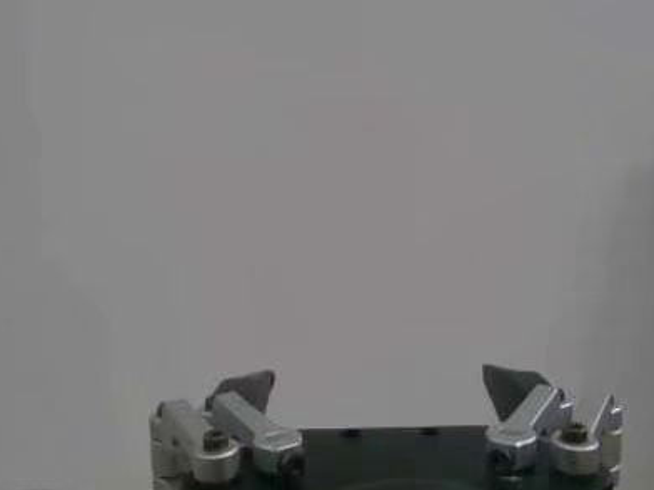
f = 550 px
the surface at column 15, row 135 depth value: 61.3 centimeters
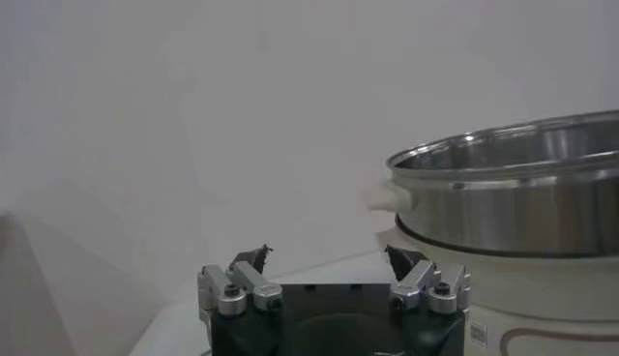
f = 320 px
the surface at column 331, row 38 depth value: 61.6 centimeters
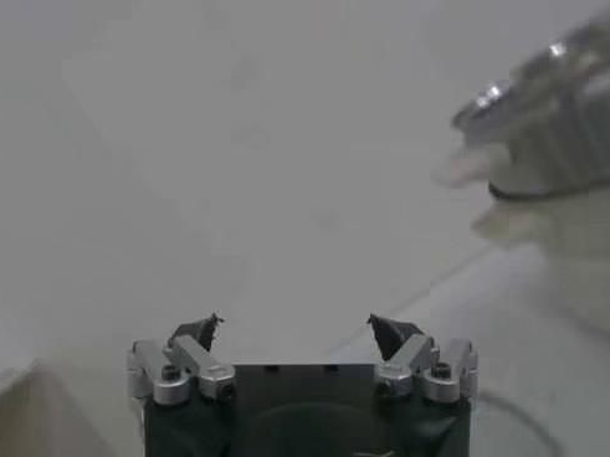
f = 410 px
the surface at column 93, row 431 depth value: 67.7 centimeters
